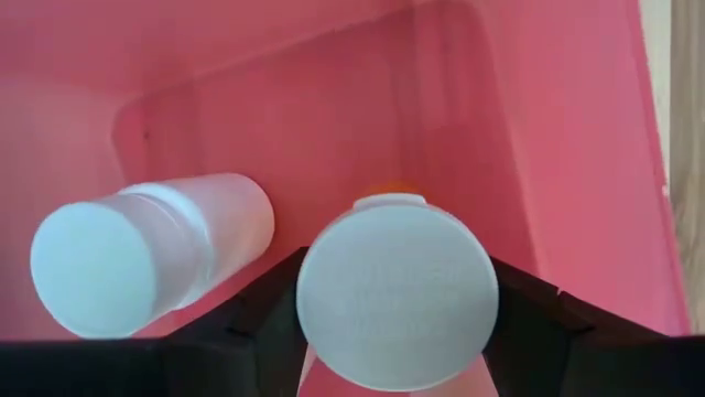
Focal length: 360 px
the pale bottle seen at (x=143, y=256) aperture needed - 3.6 centimeters.
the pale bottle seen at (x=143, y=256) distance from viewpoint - 8.4 centimeters.
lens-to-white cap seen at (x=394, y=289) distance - 7.7 centimeters.
